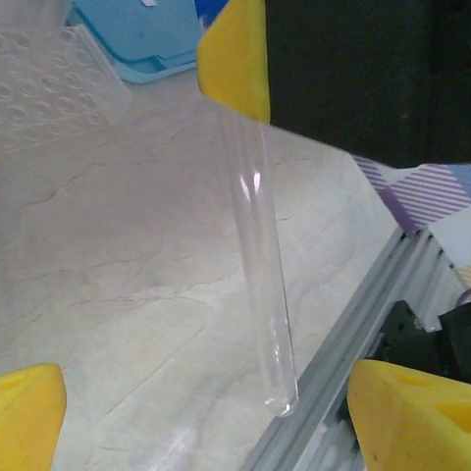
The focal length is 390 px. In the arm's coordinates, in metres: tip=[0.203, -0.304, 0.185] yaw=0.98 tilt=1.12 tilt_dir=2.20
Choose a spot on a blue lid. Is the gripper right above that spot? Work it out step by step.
Blue lid: pixel (150, 41)
Going straight down, the gripper lands at: (29, 433)
Gap right in the image ≈ 0.033 m
Gap up in the image ≈ 0.363 m
Image right, in the arm's axes = (cos(yaw), sin(yaw)) = (cos(0.98), sin(0.98)) = (0.557, 0.830)
Image up, in the arm's axes = (-sin(yaw), cos(yaw)) = (-0.830, 0.557)
Move = gap right · image right + gap up · image up = 0.033 · (0.557, 0.830) + 0.363 · (-0.830, 0.557) = (-0.283, 0.230) m
Target = tip + move = (0.203, -0.304) + (-0.283, 0.230) = (-0.080, -0.074) m
Distance to move = √((-0.283)² + 0.230²) = 0.365 m
Lined up (within 0.02 m)? 0.365 ≥ 0.02, so no
